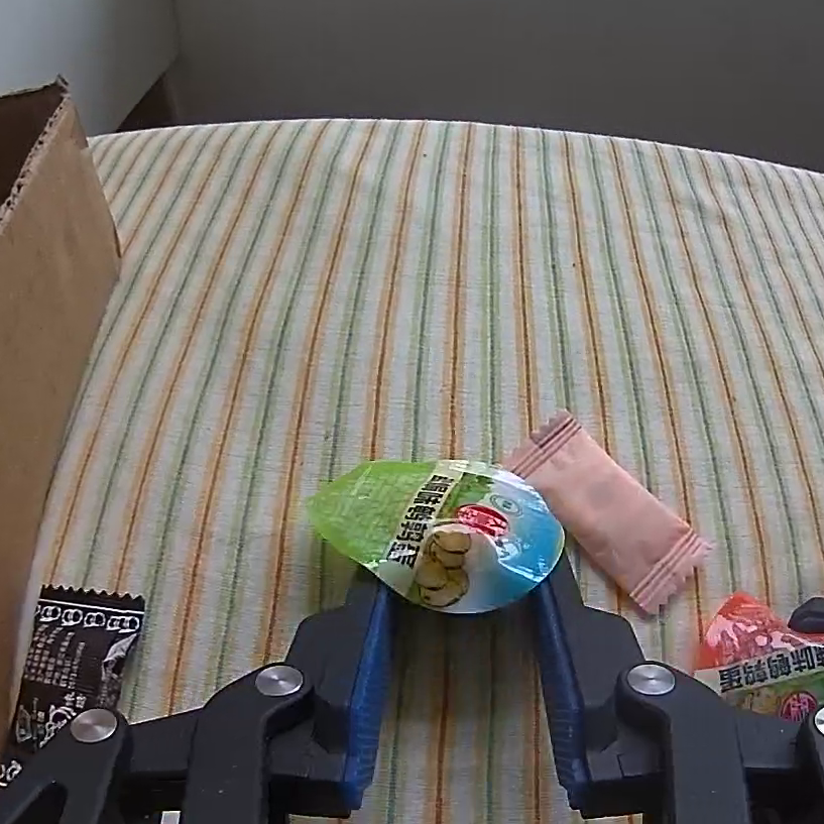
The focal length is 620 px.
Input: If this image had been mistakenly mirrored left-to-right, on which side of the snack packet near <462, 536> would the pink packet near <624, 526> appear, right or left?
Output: left
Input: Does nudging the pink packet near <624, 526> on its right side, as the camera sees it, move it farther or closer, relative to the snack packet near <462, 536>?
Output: closer
